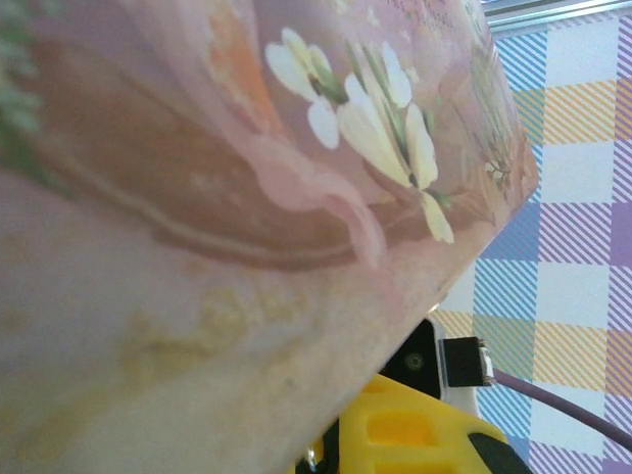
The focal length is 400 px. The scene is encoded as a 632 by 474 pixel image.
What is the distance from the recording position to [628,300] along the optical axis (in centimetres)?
54.2

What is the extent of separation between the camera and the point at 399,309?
74 millimetres

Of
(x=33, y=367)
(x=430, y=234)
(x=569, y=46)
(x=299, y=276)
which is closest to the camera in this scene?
(x=33, y=367)

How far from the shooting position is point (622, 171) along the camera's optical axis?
55.6 cm

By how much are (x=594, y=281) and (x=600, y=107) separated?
9.80 inches

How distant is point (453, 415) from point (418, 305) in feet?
0.067

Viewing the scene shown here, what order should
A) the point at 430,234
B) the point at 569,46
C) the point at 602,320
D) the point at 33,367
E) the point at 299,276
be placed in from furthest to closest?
the point at 569,46 → the point at 602,320 → the point at 430,234 → the point at 299,276 → the point at 33,367

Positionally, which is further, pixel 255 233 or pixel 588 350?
pixel 588 350

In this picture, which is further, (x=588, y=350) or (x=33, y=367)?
(x=588, y=350)

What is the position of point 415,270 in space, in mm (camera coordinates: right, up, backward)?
(20, -7, -80)

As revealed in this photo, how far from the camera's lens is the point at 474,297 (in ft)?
2.077

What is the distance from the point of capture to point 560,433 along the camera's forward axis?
56.7 cm

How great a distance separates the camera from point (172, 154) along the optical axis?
0.163ft

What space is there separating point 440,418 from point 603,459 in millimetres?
661

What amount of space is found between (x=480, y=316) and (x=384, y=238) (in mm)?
618

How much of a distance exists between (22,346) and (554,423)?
0.698 meters

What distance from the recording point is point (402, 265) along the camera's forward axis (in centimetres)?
7.7

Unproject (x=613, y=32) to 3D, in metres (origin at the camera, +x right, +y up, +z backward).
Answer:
(0.426, 0.293, -0.573)

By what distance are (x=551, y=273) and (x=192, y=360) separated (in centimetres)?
64.9

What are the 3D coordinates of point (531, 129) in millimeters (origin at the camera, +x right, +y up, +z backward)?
(331, 166, -613)

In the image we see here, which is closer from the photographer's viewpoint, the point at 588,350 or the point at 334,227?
the point at 334,227

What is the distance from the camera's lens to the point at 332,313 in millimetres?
63

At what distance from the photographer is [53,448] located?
1.49 inches
